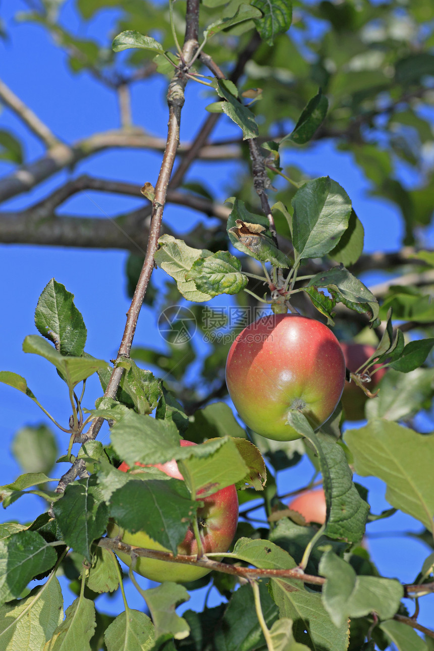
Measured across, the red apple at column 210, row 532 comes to 7.4cm.
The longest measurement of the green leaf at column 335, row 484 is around 7.7cm.
